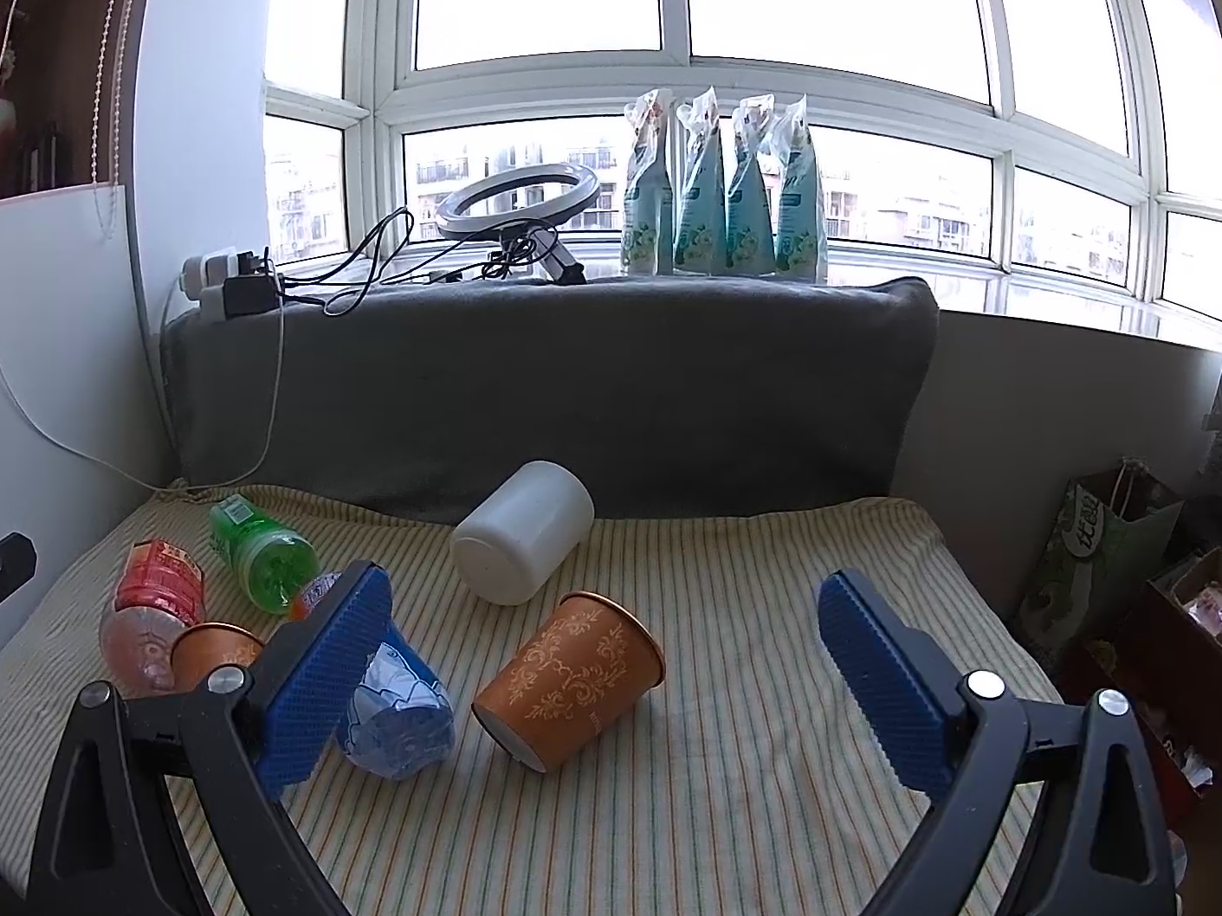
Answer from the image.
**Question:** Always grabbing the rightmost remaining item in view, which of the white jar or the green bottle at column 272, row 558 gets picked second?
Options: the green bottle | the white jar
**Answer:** the green bottle

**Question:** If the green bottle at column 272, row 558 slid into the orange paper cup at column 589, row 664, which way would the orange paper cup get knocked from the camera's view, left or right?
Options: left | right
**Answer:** right

